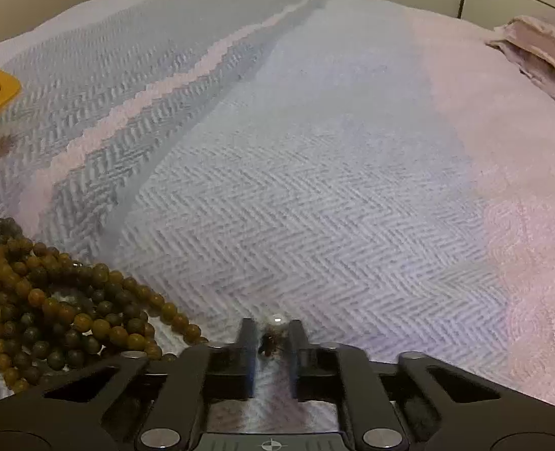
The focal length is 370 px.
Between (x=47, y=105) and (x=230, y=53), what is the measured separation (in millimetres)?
229

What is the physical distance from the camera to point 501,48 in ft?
2.381

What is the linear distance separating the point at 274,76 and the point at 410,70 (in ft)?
0.675

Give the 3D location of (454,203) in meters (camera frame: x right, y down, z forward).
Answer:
(0.116, -0.015, 0.229)

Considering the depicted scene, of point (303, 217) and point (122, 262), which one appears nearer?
point (122, 262)

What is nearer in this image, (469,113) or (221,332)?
(221,332)

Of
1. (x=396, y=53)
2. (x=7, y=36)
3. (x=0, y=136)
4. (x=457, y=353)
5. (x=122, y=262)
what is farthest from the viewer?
(x=7, y=36)

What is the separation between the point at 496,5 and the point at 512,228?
2.184m

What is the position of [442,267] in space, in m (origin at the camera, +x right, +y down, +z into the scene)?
(0.089, 0.022, 0.189)

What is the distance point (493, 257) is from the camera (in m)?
0.198

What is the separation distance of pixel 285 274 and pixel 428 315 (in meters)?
0.072

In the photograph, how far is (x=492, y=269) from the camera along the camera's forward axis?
19.1cm

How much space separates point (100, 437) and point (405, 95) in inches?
16.02

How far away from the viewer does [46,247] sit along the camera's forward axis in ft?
0.551

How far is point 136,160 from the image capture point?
0.740 feet

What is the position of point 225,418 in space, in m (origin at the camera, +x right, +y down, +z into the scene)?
(-0.018, 0.069, 0.123)

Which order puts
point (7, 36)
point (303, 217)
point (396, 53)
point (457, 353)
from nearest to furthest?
point (457, 353), point (303, 217), point (396, 53), point (7, 36)

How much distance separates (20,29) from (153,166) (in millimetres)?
1837

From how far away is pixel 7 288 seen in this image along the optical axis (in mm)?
132

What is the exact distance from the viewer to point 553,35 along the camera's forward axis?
20.83 inches

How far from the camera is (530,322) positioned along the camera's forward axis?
165mm

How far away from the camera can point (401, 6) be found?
3.125ft
